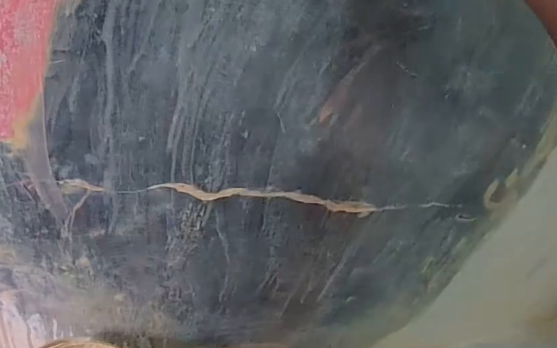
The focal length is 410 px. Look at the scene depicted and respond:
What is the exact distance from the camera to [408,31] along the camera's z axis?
348mm

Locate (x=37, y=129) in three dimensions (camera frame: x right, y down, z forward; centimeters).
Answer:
(-19.9, -4.4, 30.2)

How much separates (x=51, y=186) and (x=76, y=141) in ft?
0.182

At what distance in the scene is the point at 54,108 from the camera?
29.8 cm

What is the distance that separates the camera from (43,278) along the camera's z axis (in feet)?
1.323

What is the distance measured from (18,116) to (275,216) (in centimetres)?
28.0

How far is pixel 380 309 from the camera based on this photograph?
0.654m

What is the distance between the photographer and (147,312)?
0.494 metres

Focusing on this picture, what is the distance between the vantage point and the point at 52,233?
0.371 m

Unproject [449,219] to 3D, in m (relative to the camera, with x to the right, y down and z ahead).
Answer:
(0.241, 0.057, 0.543)

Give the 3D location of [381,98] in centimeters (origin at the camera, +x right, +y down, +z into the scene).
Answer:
(9.9, -7.4, 38.4)

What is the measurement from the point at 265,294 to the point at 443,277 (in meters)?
0.321

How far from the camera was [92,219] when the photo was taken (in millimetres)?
377

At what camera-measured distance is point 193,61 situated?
0.313m

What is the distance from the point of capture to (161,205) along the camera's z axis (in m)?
0.393
